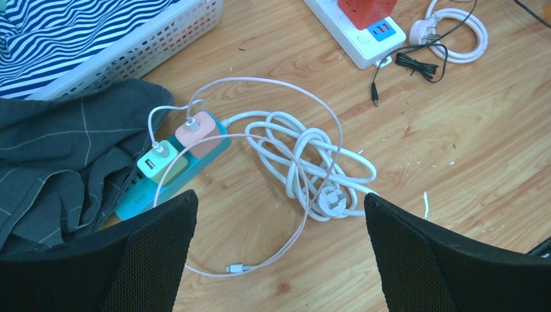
**If you measured straight from the spot at (x=82, y=58) to the spot at (x=351, y=19) with a ruler, what would you get in inches?**
My estimate is 14 inches.

**Is the spot at (x=75, y=118) in excess of 20 inches from the lens?**
no

**Are the camera and the spot at (x=436, y=100) separated by more than 40 inches?**
no

**Check whether the distance from the camera to the spot at (x=297, y=111) is below 9 inches.**
no

**Estimate the camera's range to the spot at (x=82, y=58). [inches]**
About 13 inches from the camera.

**depth from camera for the spot at (x=23, y=130)
[inches]**
Approximately 11 inches.

**Can you measure the spot at (x=297, y=111) to the spot at (x=436, y=100) in inches?**
Around 8 inches.

